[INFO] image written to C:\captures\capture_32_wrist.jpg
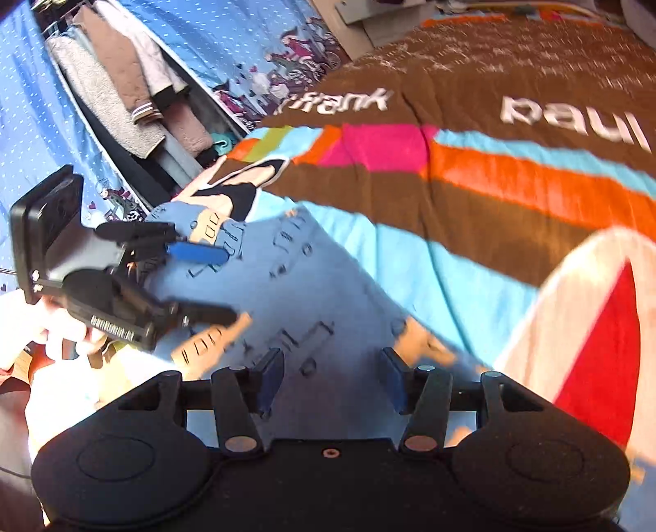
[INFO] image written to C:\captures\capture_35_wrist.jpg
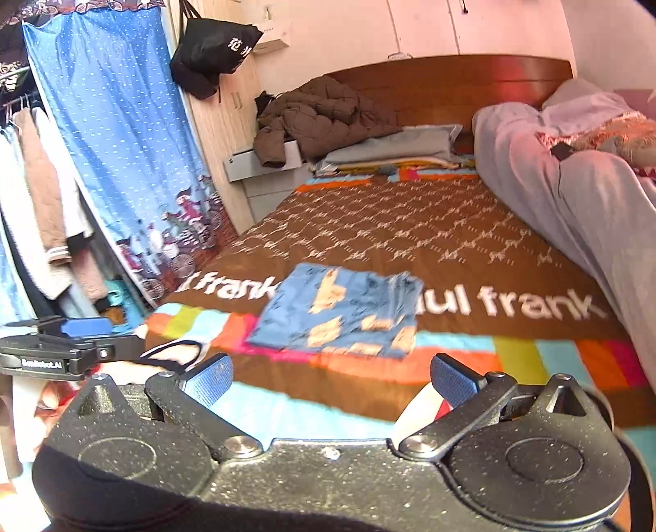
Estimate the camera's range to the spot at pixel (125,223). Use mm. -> 854 mm
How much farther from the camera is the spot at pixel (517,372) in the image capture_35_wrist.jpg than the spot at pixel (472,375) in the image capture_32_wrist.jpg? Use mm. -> 174 mm
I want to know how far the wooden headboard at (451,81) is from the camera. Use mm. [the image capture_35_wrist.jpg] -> 1278 mm
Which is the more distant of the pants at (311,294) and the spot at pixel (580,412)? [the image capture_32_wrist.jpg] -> the pants at (311,294)
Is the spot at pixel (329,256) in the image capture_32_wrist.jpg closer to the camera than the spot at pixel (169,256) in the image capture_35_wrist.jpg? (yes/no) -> yes
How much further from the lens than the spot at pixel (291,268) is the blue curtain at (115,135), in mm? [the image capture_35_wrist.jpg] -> 148 mm
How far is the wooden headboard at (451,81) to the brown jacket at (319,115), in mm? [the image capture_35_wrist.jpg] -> 741 mm
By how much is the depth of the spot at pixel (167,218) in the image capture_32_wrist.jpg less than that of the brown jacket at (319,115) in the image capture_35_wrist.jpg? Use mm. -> 969 mm
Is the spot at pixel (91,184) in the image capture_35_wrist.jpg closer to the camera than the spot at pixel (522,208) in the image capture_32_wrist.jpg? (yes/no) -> no
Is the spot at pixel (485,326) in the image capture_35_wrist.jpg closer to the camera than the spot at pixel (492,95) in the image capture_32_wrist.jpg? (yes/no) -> no
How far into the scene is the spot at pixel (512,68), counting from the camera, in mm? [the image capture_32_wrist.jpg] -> 320 mm
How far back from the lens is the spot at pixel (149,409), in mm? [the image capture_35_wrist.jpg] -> 71 mm
